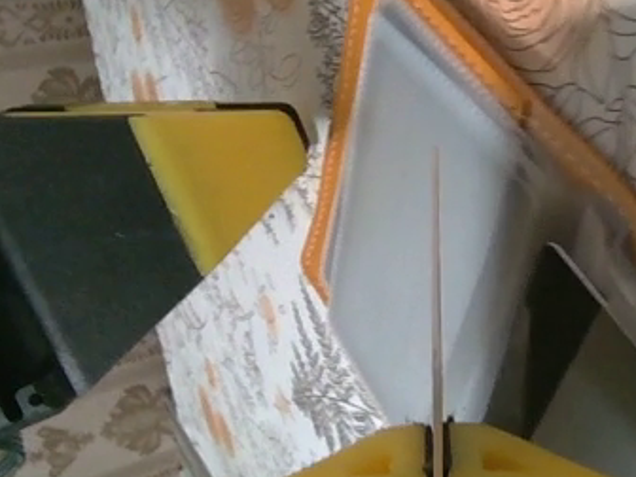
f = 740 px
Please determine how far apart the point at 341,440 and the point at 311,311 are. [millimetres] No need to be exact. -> 47 mm
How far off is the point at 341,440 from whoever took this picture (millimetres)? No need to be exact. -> 261 mm
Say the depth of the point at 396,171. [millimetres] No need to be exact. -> 155 mm
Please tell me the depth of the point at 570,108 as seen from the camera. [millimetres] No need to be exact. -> 110 mm
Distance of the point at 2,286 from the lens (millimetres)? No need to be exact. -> 159 mm
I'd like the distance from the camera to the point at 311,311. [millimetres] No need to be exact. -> 253 mm
